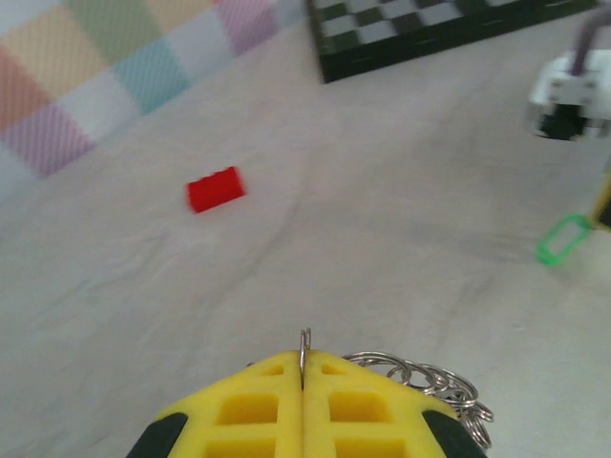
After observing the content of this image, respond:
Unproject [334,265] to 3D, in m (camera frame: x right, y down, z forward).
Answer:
(0.032, 0.033, 0.351)

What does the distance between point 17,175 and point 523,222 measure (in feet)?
2.087

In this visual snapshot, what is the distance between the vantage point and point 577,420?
0.806 feet

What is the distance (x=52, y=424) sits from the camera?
1.088 feet

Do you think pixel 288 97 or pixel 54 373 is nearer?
pixel 54 373

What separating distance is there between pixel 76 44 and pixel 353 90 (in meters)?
0.360

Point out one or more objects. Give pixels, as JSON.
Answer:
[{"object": "silvery beaded keyring", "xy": [420, 377]}]

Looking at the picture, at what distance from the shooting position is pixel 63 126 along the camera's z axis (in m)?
0.523

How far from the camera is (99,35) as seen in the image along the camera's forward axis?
484 millimetres

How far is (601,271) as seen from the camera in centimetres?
29.2

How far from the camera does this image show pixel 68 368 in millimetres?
359

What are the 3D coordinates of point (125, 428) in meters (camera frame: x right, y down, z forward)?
(-0.147, 0.168, 0.313)

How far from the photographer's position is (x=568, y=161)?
35.2 cm

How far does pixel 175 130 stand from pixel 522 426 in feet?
1.665

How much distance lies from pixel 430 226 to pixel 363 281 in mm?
82

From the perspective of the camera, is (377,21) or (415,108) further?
(377,21)

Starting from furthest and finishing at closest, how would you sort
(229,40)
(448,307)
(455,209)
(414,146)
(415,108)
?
(229,40) > (415,108) > (414,146) > (455,209) > (448,307)

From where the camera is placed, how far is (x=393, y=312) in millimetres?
314
